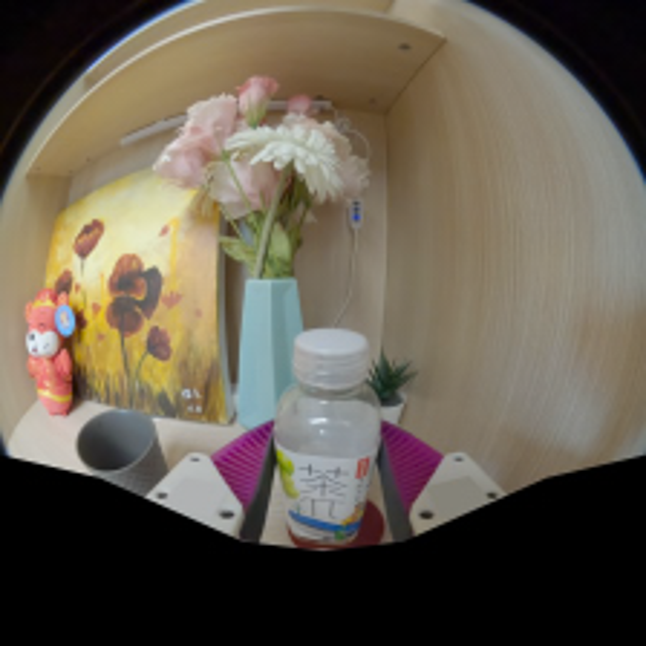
Find how much deeper the surface at (405, 321) is than the surface at (425, 160) in this image. Answer in metres. Return JSON. Answer: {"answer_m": 0.094}
The surface at (235, 298) — depth? Answer in metres. Return JSON. Answer: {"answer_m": 0.358}
Does the camera see the surface at (324, 451) from a shorter distance than the surface at (457, 162)? Return JSON. Answer: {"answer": true}
If you stretched a string from the surface at (324, 451) straight to the surface at (405, 321), how long would it be? Answer in metres. Return JSON. Answer: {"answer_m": 0.247}
What depth would a depth sensor at the camera report for the surface at (376, 235)? Answer in metres. Return JSON. Answer: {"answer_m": 0.376}
What is the true 3D distance from the surface at (376, 235) to the surface at (425, 160)? Answer in metres. Return JSON. Answer: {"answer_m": 0.160}
The surface at (511, 330) is how far from the camera? Answer in metres. Return JSON. Answer: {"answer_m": 0.131}
